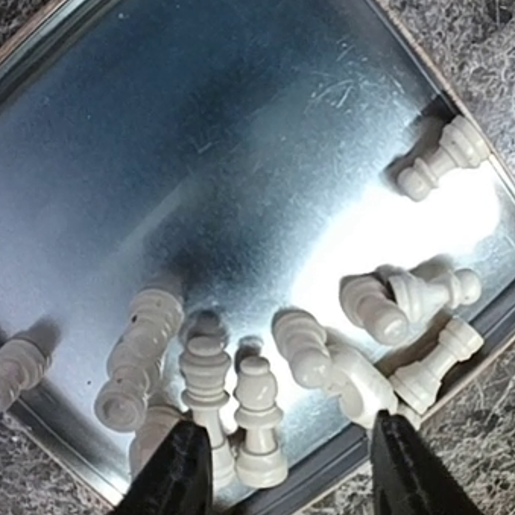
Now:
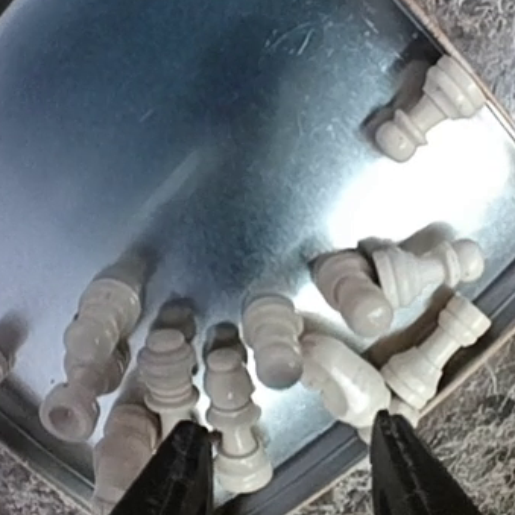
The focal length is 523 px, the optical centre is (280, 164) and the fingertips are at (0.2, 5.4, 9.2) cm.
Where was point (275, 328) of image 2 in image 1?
[305, 337]
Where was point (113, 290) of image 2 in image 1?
[162, 299]
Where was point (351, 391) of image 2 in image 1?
[367, 394]
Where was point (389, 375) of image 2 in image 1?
[396, 384]
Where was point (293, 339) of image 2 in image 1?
[322, 346]
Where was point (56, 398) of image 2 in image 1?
[111, 392]
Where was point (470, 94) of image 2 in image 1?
[478, 149]
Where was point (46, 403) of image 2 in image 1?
[100, 397]
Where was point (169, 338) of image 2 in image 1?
[208, 343]
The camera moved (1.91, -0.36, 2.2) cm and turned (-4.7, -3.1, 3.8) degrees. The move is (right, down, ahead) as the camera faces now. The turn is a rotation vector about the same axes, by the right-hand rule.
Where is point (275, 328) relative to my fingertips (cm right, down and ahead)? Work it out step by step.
Same point in image 1: (305, 337)
Lens distortion: small
With the camera's turn undone = (305, 337) rotated by (4.7, 3.1, -3.8) degrees = (342, 288)
Parallax in x = 342 − 275 = 67 px
Pixels from centre = 342 − 280 = 62 px
Depth = (focal length × move right − pixels from centre × move ahead) ÷ parallax = (523 × 1.91 − 62 × 2.2) ÷ 67 = (998.93 − 136.4) ÷ 67 = 862.53 ÷ 67 = 12.9 cm
Right of the camera ≈ -0.1 cm
Down from the camera ≈ 4.2 cm
Offset = (right, down, depth) − fingertips = (-0.1, 4.2, 12.9) − (0.2, 5.4, 9.2) = (-0.3, -1.2, 3.7) cm
Between the fingers? no
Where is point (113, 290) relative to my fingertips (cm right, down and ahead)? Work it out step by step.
Same point in image 1: (162, 299)
Lens distortion: large, but it has little effect on this depth
With the camera's turn undone = (162, 299) rotated by (4.7, 3.1, -3.8) degrees = (201, 259)
Parallax in x = 201 − 113 = 88 px
Pixels from centre = 201 − 280 = -79 px
Depth = (focal length × move right − pixels from centre × move ahead) ÷ parallax = (523 × 1.91 − (-79) × 2.2) ÷ 88 = (998.93 − (-173.8)) ÷ 88 = 1172.73 ÷ 88 = 13.3 cm
Right of the camera ≈ -4.5 cm
Down from the camera ≈ 3.4 cm
Offset = (right, down, depth) − fingertips = (-4.5, 3.4, 13.3) − (0.2, 5.4, 9.2) = (-4.7, -2.0, 4.1) cm
Between the fingers? no
